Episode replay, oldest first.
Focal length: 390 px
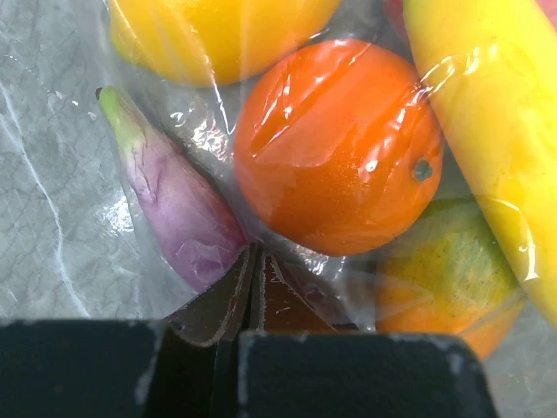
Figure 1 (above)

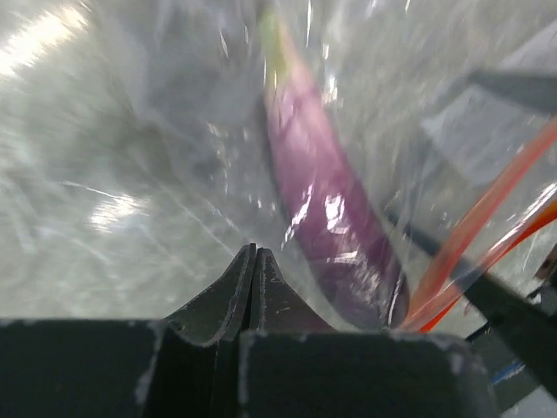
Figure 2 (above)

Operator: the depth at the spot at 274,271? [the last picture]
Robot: 12 cm.
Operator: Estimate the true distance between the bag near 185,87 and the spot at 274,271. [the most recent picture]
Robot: 10 cm.
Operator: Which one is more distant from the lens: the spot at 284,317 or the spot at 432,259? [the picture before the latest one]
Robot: The spot at 432,259.
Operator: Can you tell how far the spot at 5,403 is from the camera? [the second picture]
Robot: 3 cm.
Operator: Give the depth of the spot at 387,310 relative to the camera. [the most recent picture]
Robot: 21 cm.
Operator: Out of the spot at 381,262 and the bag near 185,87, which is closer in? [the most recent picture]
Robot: The bag near 185,87.
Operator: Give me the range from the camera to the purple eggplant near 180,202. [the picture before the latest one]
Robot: 14 cm.
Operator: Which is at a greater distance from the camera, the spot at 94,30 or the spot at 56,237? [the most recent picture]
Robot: The spot at 56,237.
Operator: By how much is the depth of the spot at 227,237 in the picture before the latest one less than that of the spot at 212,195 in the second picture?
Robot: 5 cm.
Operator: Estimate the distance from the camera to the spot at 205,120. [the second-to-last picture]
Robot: 15 cm.
